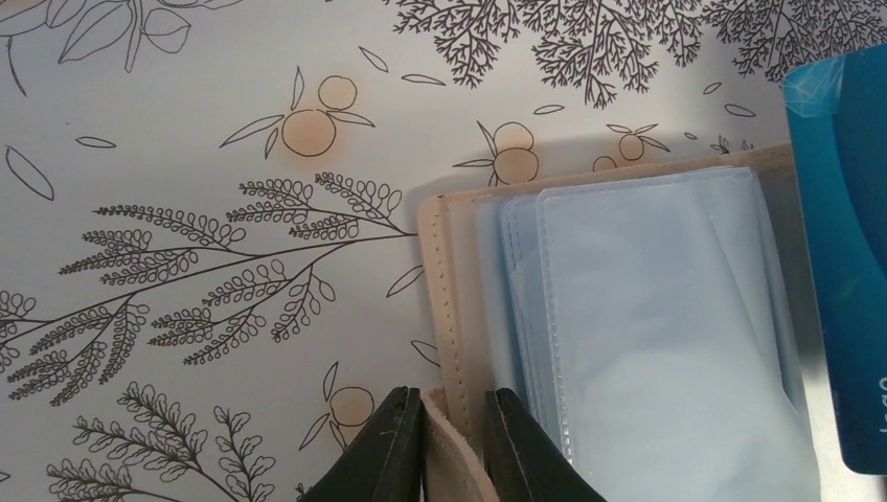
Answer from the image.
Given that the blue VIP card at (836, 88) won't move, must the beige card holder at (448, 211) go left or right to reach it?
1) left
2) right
2
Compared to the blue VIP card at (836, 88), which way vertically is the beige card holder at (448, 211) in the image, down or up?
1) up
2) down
2
